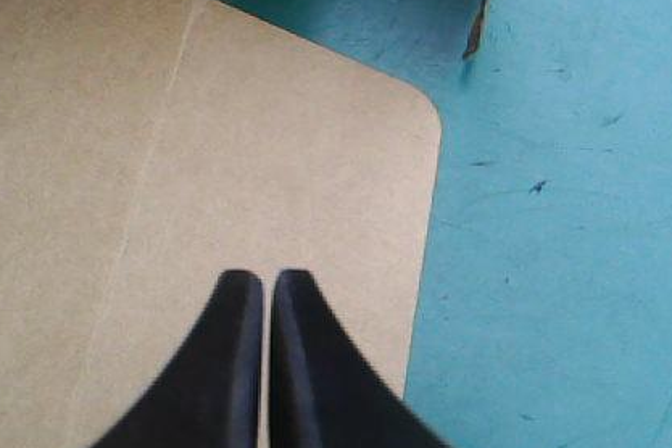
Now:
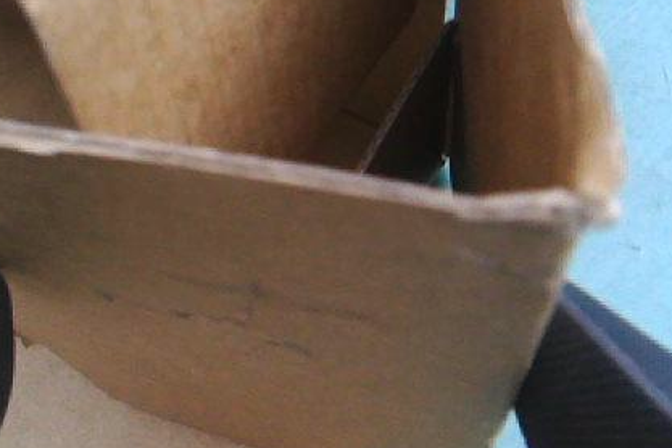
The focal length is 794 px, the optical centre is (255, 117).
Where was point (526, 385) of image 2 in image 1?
on the gripper
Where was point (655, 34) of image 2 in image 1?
out of view
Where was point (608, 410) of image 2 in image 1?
on the gripper
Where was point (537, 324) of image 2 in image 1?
on the gripper
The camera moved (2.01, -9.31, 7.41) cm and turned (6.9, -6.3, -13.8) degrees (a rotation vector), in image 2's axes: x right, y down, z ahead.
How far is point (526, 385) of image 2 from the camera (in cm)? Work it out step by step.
In image 1: it moves with the camera, so can't triangulate
Estimated depth ≈ 11.6 cm
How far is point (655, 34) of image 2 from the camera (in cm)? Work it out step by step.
In image 1: out of view, so can't triangulate
Estimated depth ≈ 27.7 cm
